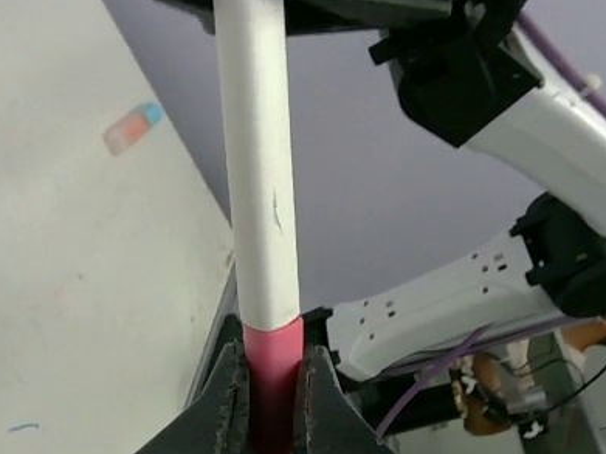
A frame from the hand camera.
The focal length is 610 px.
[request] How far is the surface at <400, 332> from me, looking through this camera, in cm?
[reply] roughly 53.9 centimetres
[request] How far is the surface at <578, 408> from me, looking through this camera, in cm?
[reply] roughly 89.2 centimetres
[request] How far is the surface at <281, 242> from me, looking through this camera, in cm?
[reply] roughly 12.0 centimetres
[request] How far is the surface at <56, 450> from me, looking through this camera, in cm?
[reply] roughly 40.5 centimetres
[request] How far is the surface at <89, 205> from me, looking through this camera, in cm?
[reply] roughly 53.3 centimetres
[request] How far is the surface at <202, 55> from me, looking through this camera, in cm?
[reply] roughly 75.5 centimetres
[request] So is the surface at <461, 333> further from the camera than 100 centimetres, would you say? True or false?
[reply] false
